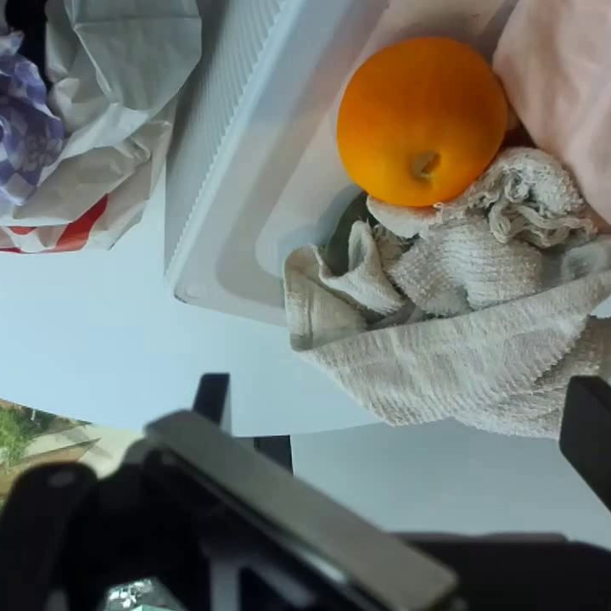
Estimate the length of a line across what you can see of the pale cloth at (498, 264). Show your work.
Physical size ≈ 16.8 cm
Opposite edges: (364, 408), (575, 184)
Size in the image = √((575 - 364)² + (408 - 184)²) = 308 px
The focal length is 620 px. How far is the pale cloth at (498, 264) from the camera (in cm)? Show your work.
Depth = focal length × physical size / size in the image = 620 × 16.8 / 308 = 33.8 cm
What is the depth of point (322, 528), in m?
0.086
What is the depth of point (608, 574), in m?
0.087
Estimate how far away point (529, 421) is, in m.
0.363
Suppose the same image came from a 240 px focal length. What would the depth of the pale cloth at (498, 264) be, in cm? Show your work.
Depth = focal length × physical size / size in the image = 240 × 16.8 / 308 = 13.1 cm
